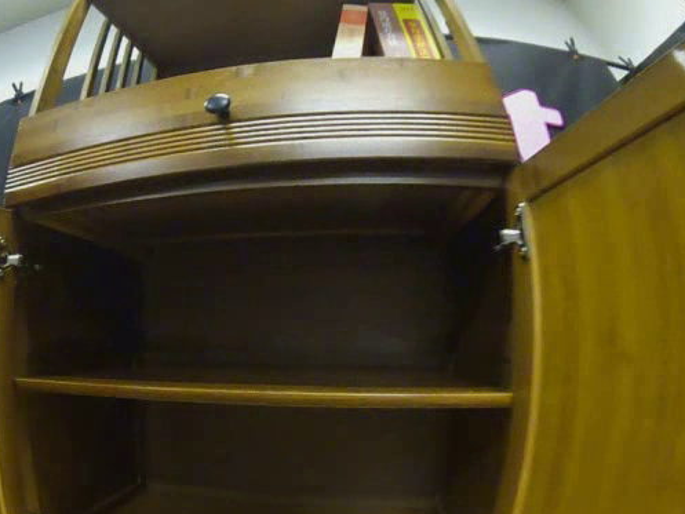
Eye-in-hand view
Estimate how far from the lens the single bare shelf at 261,392 is. Give it in centimeters. Tell me briefly. I'd say 36.4 cm.
From where this photo was taken, how far away is the spot at 237,170? Give it in centimeters. Tell me briefly. Approximately 41.0 cm.
I want to know how far the spot at 228,139 is from the camera. Give it in centimeters. Tell me briefly. 41.3 cm from the camera.
What depth does the camera see the spot at 246,131 at? Give it in centimeters. Tell me briefly. It's 41.5 cm away.
Tell me how far it is between the single bare shelf at 261,392 and the spot at 237,170. Give it in centimeters. Tell me briefly. Close to 23.6 cm.
How far apart are the spot at 246,131 and the spot at 228,139 in real space, point to point? Give it in centimeters. Tell me briefly. Around 2.0 cm.
What's the camera's distance to the spot at 505,440? Give it in centimeters. Tell me briefly. The camera is 36.8 cm from the spot at 505,440.
